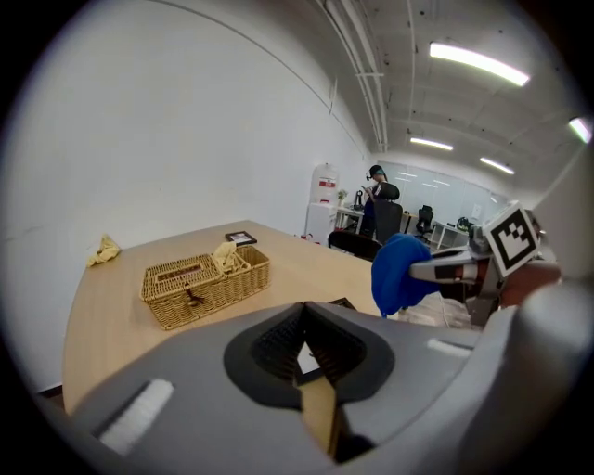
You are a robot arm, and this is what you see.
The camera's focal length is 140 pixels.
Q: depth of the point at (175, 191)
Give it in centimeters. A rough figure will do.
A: ~57 cm.
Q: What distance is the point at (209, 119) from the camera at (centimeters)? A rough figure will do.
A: ~56 cm.
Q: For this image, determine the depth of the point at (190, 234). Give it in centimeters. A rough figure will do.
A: ~67 cm.
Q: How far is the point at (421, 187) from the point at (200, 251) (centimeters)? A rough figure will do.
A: ~535 cm.
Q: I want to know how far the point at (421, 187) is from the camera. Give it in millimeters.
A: ~3349 mm.
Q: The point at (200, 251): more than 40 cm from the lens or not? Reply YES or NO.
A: YES.
